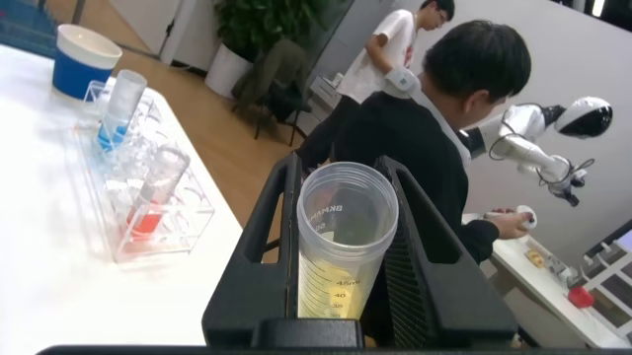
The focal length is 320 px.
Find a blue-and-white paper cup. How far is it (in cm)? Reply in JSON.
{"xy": [89, 54], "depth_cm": 44.0}
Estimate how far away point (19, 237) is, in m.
0.281
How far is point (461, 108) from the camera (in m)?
0.723
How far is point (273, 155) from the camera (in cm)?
256.5
